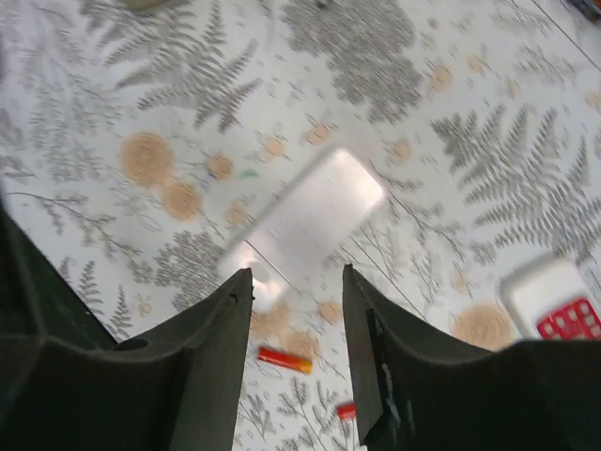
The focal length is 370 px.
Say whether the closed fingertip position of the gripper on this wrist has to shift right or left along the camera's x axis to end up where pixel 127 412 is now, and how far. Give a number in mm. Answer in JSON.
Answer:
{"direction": "left", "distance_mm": 23}

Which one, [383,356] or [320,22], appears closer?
[383,356]

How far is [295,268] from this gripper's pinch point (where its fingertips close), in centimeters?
11.7

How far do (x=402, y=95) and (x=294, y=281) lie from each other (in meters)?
0.156

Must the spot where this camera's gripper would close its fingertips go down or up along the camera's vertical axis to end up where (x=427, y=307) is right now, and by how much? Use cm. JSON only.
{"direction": "down", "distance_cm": 4.1}

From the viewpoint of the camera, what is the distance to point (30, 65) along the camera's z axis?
27.3cm

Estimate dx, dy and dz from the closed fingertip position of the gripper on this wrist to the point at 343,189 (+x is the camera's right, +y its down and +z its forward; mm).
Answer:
(31, -47, 109)

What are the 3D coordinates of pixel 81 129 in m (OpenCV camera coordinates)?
(-0.167, -0.076, 0.277)

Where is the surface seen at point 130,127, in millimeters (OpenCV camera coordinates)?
(-129, -77, 276)

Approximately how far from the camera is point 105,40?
0.883ft

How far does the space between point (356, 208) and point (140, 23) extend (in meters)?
0.207

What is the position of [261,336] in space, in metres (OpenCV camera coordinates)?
(-0.031, 0.085, 0.291)

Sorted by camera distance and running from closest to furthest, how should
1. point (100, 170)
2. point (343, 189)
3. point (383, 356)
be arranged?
1. point (383, 356)
2. point (343, 189)
3. point (100, 170)

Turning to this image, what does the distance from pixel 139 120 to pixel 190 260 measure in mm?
112

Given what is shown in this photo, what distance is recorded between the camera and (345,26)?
262 mm

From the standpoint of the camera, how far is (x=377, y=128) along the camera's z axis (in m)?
0.270

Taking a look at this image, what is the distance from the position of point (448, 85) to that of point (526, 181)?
0.301ft

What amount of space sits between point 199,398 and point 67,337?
0.946 ft

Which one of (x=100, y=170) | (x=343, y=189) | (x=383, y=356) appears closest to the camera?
(x=383, y=356)

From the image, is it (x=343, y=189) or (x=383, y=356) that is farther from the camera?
(x=343, y=189)

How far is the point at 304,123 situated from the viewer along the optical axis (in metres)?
0.271

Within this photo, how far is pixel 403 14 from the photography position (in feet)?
0.854

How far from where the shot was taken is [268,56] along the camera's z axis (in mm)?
267

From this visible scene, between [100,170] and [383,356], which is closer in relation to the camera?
[383,356]

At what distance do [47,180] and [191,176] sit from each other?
0.372 feet

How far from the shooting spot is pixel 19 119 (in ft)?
0.912

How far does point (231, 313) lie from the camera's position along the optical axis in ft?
0.345
